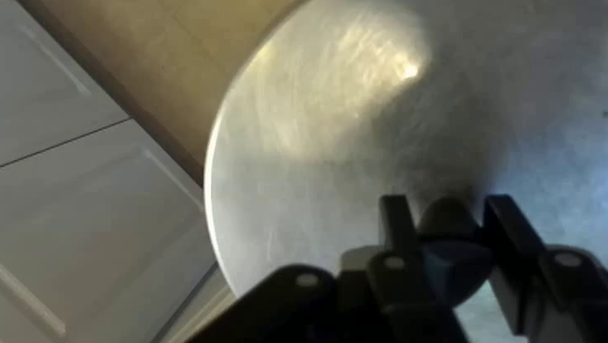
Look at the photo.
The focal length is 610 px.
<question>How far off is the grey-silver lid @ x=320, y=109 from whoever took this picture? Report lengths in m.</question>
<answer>about 0.174m</answer>
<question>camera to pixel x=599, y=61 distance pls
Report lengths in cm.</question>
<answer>about 16.3cm</answer>
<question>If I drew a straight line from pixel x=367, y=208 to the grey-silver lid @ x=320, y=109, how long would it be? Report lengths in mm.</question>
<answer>about 32mm</answer>
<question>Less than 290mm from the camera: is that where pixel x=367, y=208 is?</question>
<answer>yes</answer>
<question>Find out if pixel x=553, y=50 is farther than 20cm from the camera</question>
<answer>no</answer>
